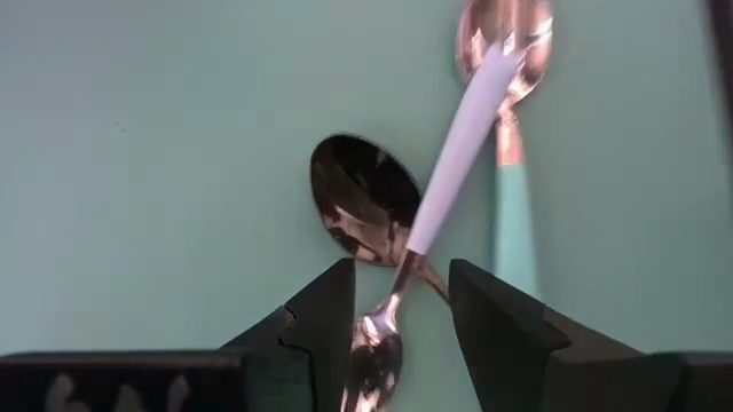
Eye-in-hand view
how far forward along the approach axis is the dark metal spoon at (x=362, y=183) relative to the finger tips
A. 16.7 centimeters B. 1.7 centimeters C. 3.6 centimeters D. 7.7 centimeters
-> C.
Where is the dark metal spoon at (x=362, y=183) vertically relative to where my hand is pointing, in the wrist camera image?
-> 1.7 centimeters up.
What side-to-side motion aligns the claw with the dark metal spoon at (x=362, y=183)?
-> 1.3 centimeters to the left.
